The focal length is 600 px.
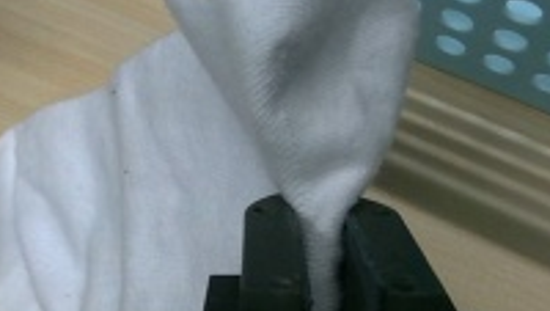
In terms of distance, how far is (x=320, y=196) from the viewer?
0.10 meters

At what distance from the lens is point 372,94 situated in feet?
0.35

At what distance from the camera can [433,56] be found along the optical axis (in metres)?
0.20

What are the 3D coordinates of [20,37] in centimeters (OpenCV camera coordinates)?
(-9.9, -4.6, 23.6)

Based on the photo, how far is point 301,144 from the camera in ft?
0.32

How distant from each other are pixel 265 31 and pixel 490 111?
0.425ft

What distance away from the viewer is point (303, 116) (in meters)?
0.10

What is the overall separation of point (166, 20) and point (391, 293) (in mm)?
176

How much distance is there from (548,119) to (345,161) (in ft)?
0.39

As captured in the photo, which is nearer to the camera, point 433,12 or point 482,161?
point 433,12

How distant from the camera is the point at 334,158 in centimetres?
10.3

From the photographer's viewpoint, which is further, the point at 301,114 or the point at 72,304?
the point at 72,304

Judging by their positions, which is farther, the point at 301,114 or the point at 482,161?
the point at 482,161

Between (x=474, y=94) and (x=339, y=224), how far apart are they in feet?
0.39

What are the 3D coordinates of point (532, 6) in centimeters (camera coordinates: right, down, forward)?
(6.1, -3.5, 14.6)

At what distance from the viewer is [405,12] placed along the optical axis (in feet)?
0.36

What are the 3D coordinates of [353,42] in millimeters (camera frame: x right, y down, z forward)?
(13, -19, 105)

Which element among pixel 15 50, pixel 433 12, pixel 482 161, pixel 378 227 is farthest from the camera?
pixel 15 50

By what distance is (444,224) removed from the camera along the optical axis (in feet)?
0.62

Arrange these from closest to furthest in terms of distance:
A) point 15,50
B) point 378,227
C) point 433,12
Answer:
point 378,227, point 433,12, point 15,50

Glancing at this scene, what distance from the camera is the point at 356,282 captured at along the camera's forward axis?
0.289ft

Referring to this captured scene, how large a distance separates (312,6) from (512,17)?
8.2cm

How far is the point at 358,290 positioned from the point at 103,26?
178 mm
